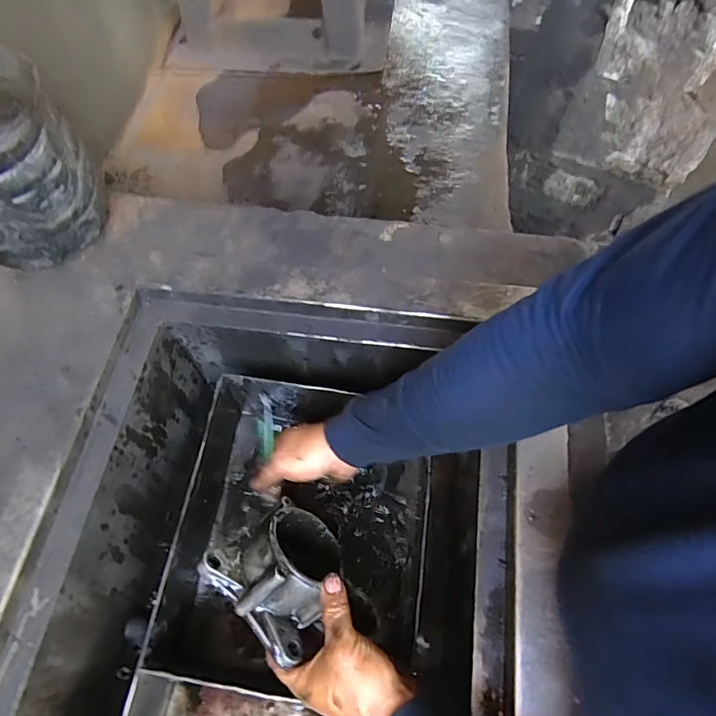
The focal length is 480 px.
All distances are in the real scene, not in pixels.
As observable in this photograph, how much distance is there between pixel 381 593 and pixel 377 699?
0.208 meters

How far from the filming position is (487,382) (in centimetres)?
38.5

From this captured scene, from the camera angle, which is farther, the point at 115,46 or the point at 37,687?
the point at 115,46

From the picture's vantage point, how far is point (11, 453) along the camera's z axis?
45.5 cm

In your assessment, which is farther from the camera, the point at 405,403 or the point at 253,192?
the point at 253,192

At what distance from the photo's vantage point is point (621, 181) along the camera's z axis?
1.472 meters

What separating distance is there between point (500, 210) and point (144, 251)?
537mm

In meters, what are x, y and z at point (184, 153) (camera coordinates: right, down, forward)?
(-0.300, -0.347, 0.832)

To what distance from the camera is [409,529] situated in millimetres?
600

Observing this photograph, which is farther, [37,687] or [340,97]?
[340,97]

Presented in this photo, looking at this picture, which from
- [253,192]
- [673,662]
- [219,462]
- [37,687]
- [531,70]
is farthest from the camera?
[531,70]

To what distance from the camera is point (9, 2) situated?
657 millimetres

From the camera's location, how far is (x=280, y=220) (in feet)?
1.916

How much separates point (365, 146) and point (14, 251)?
56.3cm

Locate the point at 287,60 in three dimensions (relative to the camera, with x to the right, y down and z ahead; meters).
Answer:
(-0.138, -0.570, 0.958)

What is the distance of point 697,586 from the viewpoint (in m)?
0.229

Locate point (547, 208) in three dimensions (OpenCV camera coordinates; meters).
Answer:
(0.625, -0.490, 1.655)

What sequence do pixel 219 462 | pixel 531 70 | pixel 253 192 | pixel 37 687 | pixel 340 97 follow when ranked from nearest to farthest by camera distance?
1. pixel 37 687
2. pixel 219 462
3. pixel 253 192
4. pixel 340 97
5. pixel 531 70

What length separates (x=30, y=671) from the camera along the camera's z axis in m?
0.394

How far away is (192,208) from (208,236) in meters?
0.052

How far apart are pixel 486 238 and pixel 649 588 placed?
0.416m

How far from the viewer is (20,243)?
509mm

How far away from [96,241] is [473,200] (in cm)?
55.4
